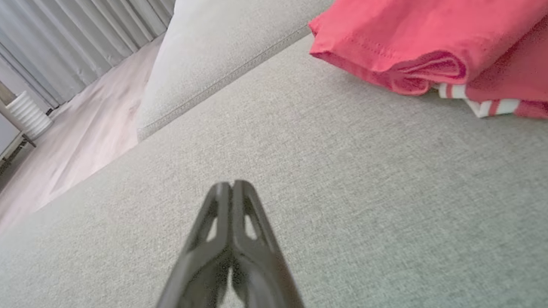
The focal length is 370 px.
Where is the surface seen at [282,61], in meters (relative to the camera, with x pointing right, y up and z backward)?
(0.008, 0.099, -0.404)

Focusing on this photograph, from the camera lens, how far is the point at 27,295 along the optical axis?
0.294 metres

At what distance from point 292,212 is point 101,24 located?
12.491ft

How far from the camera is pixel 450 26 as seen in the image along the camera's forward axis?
0.211m

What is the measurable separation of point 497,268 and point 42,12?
13.373ft

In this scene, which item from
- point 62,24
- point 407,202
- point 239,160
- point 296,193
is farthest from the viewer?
point 62,24

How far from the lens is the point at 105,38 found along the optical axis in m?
3.455

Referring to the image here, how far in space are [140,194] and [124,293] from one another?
0.105 m

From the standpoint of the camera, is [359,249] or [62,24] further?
[62,24]

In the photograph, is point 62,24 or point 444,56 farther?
point 62,24

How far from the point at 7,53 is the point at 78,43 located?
0.722 meters

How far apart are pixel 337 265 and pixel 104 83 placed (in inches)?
135.71

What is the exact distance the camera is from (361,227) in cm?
19.0

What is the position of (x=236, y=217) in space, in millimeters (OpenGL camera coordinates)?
(-9, -15, -88)

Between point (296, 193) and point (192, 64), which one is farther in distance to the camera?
point (192, 64)

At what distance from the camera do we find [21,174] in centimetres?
236.2

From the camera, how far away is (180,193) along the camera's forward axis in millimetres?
287

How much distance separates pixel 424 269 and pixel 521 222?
42 mm

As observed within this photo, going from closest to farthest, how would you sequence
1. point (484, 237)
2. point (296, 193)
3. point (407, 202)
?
1. point (484, 237)
2. point (407, 202)
3. point (296, 193)

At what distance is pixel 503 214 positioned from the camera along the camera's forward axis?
16.5 centimetres

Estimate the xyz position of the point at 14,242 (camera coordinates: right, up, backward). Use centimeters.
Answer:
(-31.6, -10.8, -41.3)

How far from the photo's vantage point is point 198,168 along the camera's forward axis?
0.989ft

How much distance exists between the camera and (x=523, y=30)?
18.0cm
